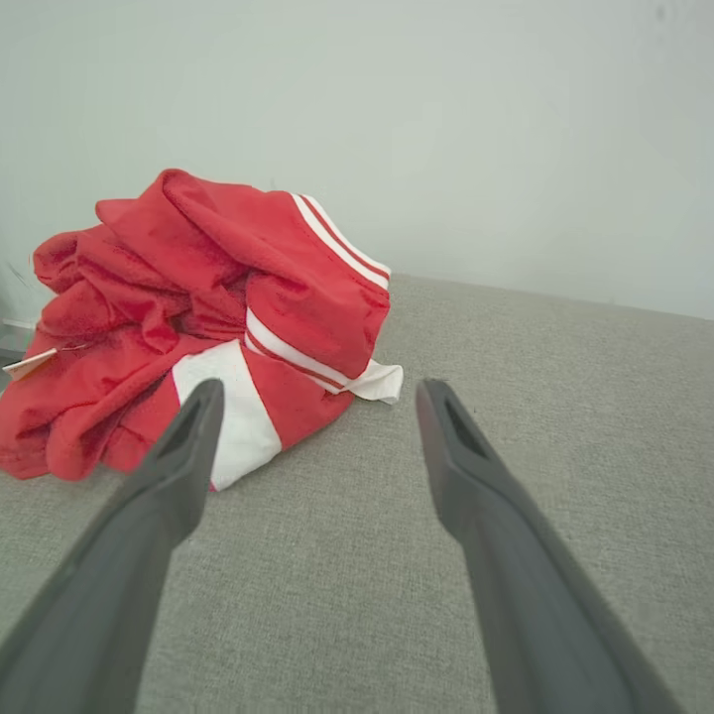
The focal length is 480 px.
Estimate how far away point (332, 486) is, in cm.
23.9
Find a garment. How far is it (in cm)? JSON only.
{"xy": [216, 284], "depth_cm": 24.7}
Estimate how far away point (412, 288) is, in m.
0.42
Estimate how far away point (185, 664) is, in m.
0.18
